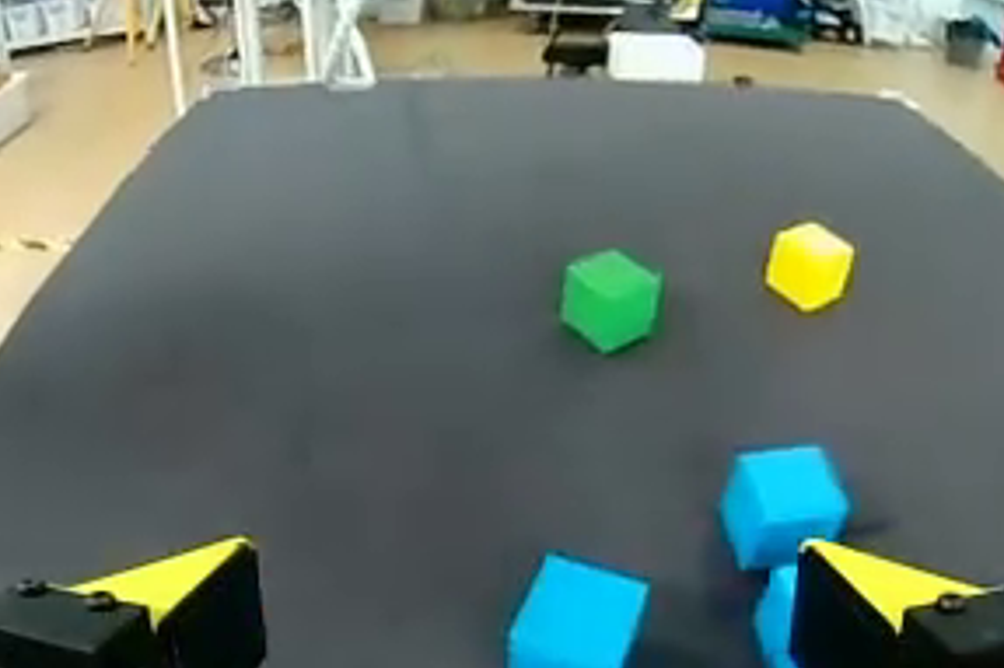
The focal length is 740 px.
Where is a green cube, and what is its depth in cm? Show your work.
Location: (613, 299)
Endpoints: (606, 352), (616, 254)
Size in the image = √((616 - 606)² + (352 - 254)²) = 99 px
Real size ≈ 4.4 cm
Depth = focal length · real size / size in the image = 740 · 4.4 / 99 = 32.9 cm
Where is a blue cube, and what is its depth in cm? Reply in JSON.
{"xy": [575, 631], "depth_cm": 17.9}
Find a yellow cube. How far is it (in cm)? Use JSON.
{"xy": [806, 267], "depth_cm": 35.5}
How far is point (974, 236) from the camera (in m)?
0.442
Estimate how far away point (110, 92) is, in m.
2.972
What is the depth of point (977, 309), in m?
0.366
